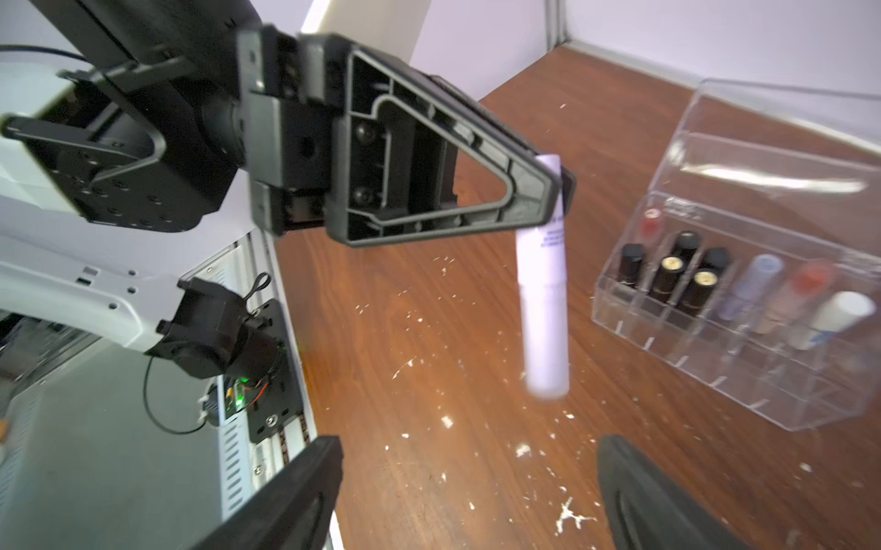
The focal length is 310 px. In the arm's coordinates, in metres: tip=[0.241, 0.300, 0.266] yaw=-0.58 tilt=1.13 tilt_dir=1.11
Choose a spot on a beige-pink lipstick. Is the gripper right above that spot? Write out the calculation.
Beige-pink lipstick: at (801, 295)
Where the gripper would land: (519, 503)
Offset right in the image ≈ 0.239 m
Offset up in the image ≈ 0.118 m
Image right, in the arm's axes = (cos(yaw), sin(yaw)) = (cos(-0.58), sin(-0.58)) = (0.836, -0.548)
Image up, in the arm's axes = (-sin(yaw), cos(yaw)) = (0.548, 0.836)
Move = offset right × image right + offset up × image up = 0.239 × (0.836, -0.548) + 0.118 × (0.548, 0.836) = (0.264, -0.032) m
New position = tip + move = (0.241, 0.300) + (0.264, -0.032) = (0.505, 0.268) m
Distance to move = √(0.264² + (-0.032)²) = 0.266 m
Lined up (within 0.02 m)? 0.266 ≥ 0.02, so no
